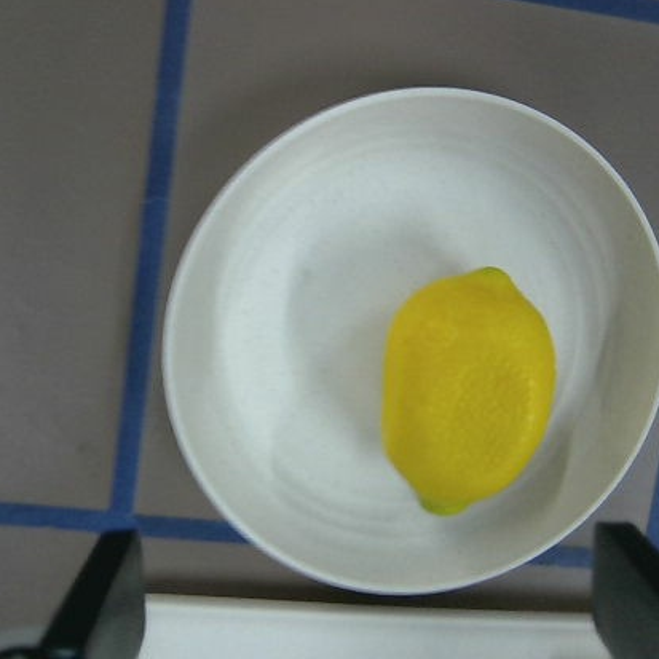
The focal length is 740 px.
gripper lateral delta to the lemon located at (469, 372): Right 4.4 centimeters.
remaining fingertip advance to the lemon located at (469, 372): 9.8 centimeters.
